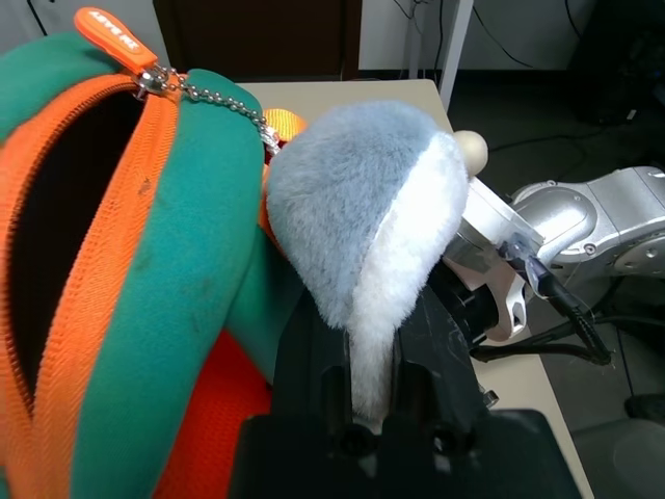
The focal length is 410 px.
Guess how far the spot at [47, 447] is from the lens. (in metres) 0.085m
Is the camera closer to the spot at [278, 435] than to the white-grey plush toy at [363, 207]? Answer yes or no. yes
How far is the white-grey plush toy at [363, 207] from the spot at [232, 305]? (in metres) 0.046m
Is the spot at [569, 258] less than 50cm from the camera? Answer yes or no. yes
